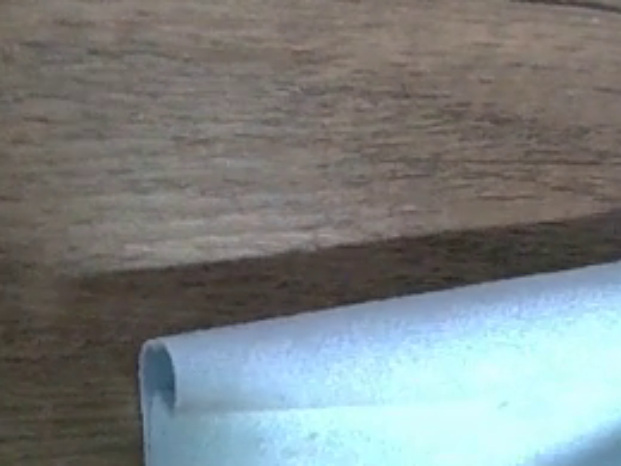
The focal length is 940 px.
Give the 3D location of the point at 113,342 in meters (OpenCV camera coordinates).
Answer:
(-0.022, 0.012, 0.104)

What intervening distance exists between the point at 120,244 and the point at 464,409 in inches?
1.96

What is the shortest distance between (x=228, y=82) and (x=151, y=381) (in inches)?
1.37

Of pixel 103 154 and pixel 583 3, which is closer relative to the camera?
pixel 103 154

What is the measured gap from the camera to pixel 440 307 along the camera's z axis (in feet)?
0.384

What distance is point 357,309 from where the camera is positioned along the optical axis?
4.50 inches

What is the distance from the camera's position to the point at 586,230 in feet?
0.439

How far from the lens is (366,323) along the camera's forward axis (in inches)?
4.43

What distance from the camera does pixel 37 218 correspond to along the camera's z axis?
98mm

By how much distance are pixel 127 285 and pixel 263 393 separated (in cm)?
2.0

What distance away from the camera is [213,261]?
108 millimetres

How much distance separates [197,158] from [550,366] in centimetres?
5.4

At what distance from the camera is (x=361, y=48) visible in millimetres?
113

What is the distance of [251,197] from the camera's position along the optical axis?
109 millimetres

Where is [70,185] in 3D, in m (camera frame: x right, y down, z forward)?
(-0.026, -0.005, 0.100)

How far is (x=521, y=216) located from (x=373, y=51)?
32 millimetres

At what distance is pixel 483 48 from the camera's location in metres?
0.121

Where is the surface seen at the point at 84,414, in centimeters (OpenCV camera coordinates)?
(-2.5, 2.0, 10.4)

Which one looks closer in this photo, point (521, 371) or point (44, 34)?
point (44, 34)

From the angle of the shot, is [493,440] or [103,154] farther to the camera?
[493,440]
